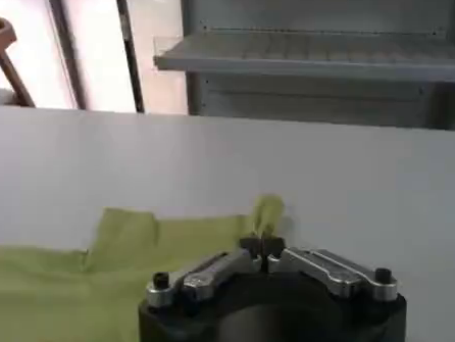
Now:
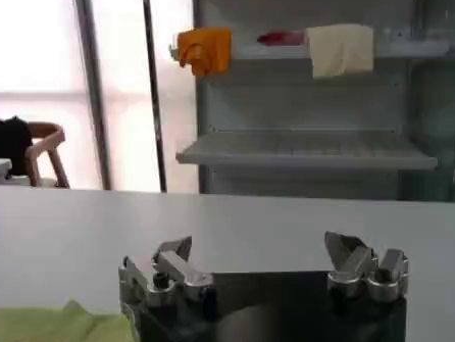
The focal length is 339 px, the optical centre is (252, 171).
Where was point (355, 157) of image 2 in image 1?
[393, 66]
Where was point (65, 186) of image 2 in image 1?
[25, 98]
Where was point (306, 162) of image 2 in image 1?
[327, 71]
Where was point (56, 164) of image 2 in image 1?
[8, 71]
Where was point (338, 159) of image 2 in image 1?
[370, 68]
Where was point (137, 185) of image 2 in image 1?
[115, 98]
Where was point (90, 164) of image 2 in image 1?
[57, 72]
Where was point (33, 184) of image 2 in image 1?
out of view
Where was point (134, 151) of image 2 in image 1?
[108, 56]
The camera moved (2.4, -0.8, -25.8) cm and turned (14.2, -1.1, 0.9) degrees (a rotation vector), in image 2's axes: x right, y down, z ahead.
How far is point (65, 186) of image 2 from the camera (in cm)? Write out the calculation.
Match in image 1: (25, 98)
Lens distortion: small
Corrected for the turn = (25, 98) rotated by (-14.2, 1.1, -0.9) degrees = (38, 187)
Disparity in x = 38 - 65 = -27 px
Pixels from centre = 38 - 252 = -214 px
Depth = (focal length · move right - pixels from centre · move ahead) / disparity = (339 · 2.4 - (-214) · (-25.8)) / (-27) = (813.6 - 5521.2) / (-27) = -4707.6 / (-27) = 174.4 cm
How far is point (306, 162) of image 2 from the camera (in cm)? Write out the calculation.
Match in image 1: (327, 71)
Lens distortion: small
Corrected for the turn = (327, 71) rotated by (-14.2, 1.1, -0.9) degrees = (330, 156)
Disparity in x = 330 - 306 = 24 px
Pixels from centre = 330 - 252 = 78 px
Depth = (focal length · move right - pixels from centre · move ahead) / disparity = (339 · 2.4 - 78 · (-25.8)) / 24 = (813.6 - (-2012.4)) / 24 = 2826 / 24 = 117.8 cm
